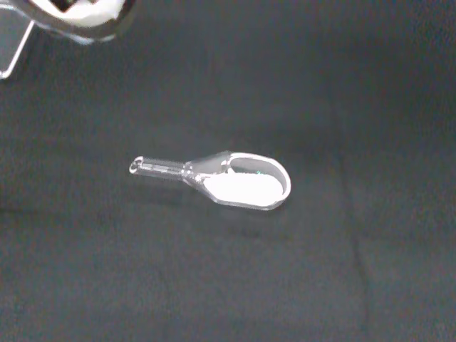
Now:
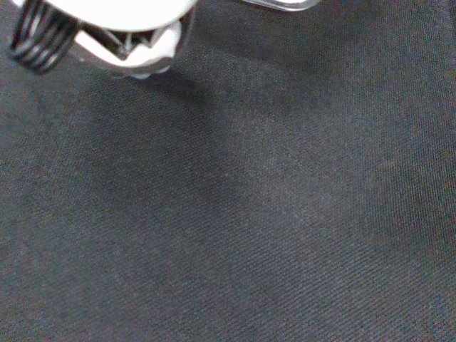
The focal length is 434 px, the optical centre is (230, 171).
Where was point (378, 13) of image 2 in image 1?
[310, 199]
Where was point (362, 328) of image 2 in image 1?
out of view
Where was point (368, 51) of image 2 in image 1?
[306, 222]
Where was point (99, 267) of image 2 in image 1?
out of view
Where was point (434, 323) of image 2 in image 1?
out of view
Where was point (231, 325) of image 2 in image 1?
out of view
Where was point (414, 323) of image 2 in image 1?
out of view
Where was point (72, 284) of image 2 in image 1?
out of view
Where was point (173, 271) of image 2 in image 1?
out of view
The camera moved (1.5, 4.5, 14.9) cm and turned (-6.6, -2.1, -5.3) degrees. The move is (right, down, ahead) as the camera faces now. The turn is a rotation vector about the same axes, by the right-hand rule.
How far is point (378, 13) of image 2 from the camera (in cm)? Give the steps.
Same point in image 1: (310, 199)
Lens distortion: small
Without the rotation = (310, 199) rotated by (6.6, 2.1, 5.3) degrees = (326, 157)
Shift in y = 157 - 13 = 144 px
Pixels from centre = 157 - 171 = -14 px
Depth = (focal length * move down - pixels from centre * move ahead) / shift = (434 * 4.5 - (-14) * 14.9) / 144 = (1953 - (-208.6)) / 144 = 2161.6 / 144 = 15.0 cm
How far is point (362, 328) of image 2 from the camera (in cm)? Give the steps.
Same point in image 1: out of view, so can't triangulate
Depth by eye ≈ 10.2 cm
